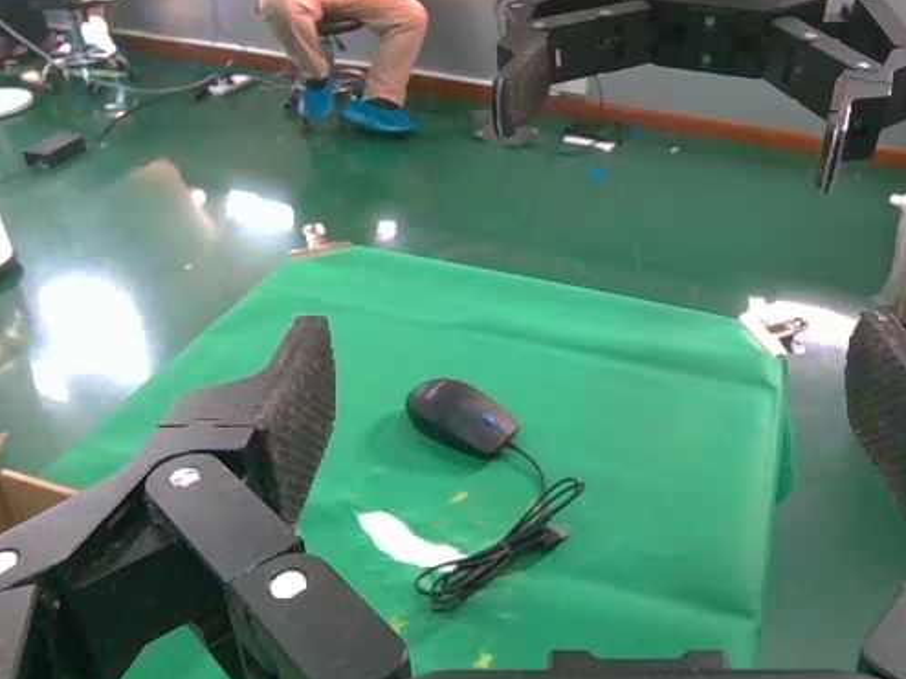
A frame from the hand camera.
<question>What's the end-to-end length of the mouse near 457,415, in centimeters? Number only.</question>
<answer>9.7</answer>
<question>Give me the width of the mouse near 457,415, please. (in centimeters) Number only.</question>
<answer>5.4</answer>
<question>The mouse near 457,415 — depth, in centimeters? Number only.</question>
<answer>69.6</answer>
